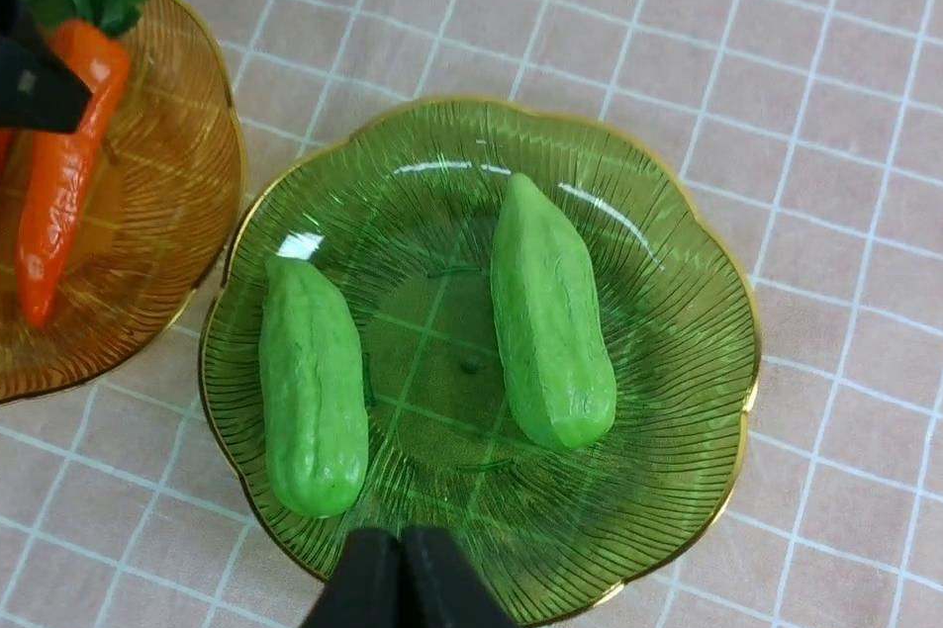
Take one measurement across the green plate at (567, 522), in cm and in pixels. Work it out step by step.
Physical size: about 24.8 cm
Edges: (219, 294), (747, 417)
Size in pixels = sqrt((747 - 219)^2 + (417 - 294)^2) = 542 px
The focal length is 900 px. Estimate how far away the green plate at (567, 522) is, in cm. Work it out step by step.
Depth = focal length * physical size / size in pixels = 900 * 24.8 / 542 = 41.2 cm
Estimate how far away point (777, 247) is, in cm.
45.7
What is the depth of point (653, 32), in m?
0.487
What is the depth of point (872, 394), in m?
0.437
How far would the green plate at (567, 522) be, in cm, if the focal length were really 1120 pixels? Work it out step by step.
Depth = focal length * physical size / size in pixels = 1120 * 24.8 / 542 = 51.2 cm
